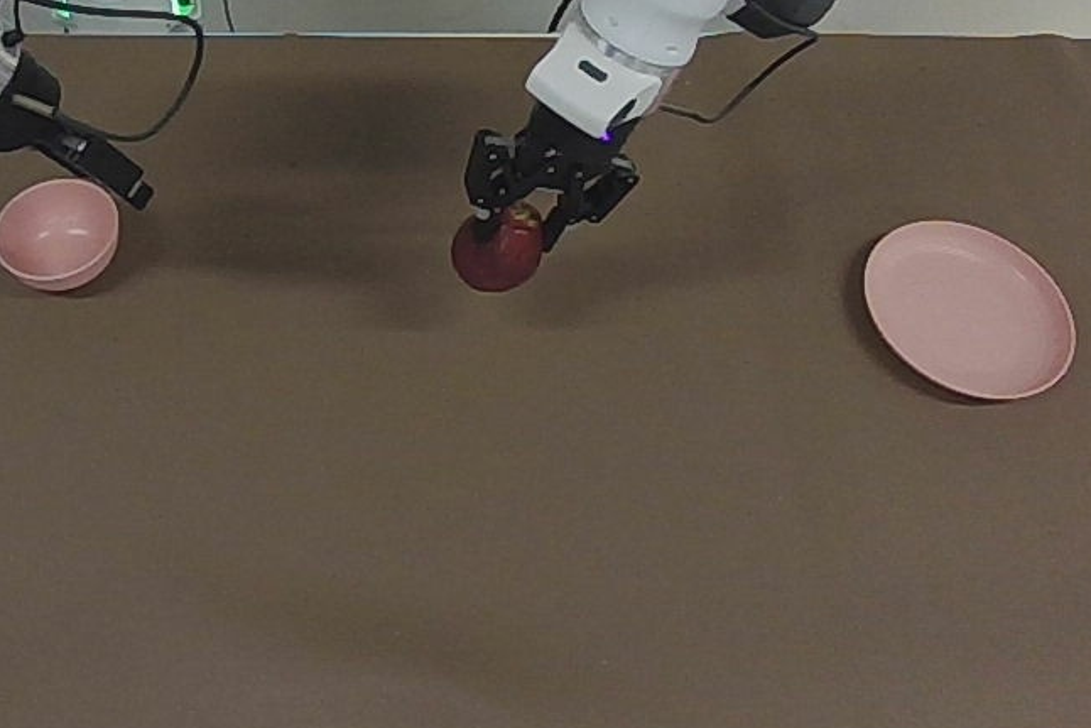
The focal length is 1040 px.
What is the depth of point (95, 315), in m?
1.01
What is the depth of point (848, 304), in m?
1.02
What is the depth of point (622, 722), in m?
0.80
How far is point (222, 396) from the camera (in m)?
0.96
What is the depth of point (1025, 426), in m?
0.95
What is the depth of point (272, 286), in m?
1.04
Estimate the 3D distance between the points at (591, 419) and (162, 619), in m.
0.41
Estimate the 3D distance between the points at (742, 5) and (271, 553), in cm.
57.8
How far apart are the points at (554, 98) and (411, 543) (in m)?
0.41
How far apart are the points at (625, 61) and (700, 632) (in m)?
0.47
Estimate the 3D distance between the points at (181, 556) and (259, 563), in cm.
6.6
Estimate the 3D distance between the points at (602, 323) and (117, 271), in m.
0.48
